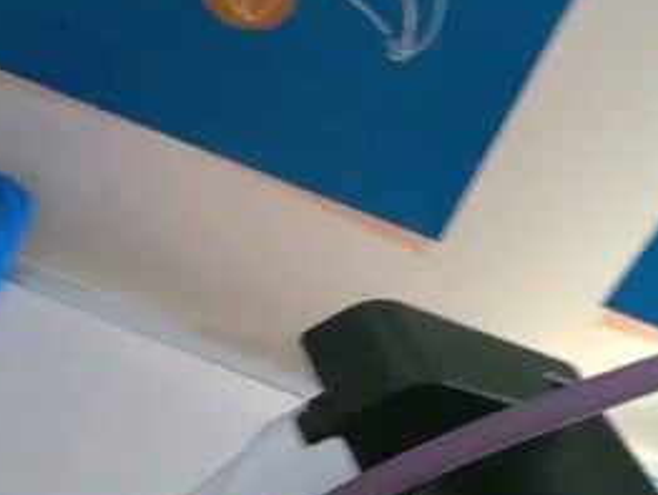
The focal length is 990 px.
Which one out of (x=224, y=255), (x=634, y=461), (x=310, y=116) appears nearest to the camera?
(x=634, y=461)

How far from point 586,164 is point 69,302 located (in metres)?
0.39

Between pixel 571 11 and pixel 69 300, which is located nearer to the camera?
pixel 571 11

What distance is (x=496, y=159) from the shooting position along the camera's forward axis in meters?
0.68

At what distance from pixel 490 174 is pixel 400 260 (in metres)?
0.10

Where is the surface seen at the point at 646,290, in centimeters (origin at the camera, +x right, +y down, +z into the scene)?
(21.8, 2.9, 72.1)

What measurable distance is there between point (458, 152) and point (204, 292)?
0.24 meters

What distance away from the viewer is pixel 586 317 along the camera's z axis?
74.6 cm

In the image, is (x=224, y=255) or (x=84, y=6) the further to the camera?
(x=224, y=255)

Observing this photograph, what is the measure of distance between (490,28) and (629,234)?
7.00 inches

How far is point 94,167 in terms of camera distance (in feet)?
2.41

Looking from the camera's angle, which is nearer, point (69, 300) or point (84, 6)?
point (84, 6)

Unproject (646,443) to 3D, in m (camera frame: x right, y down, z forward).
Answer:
(0.245, 0.152, 0.812)

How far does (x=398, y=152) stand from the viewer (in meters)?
0.69

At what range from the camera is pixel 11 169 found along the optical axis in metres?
0.75

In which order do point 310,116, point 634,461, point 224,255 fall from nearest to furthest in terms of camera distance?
point 634,461 < point 310,116 < point 224,255

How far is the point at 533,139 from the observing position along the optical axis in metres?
0.67

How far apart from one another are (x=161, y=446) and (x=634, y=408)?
369mm

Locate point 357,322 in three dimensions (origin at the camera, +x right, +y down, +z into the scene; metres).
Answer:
(0.006, 0.018, 0.239)

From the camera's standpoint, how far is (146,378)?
702 millimetres

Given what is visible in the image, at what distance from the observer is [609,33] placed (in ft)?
2.02

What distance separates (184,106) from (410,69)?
0.16m

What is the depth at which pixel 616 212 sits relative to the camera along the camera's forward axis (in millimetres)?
688
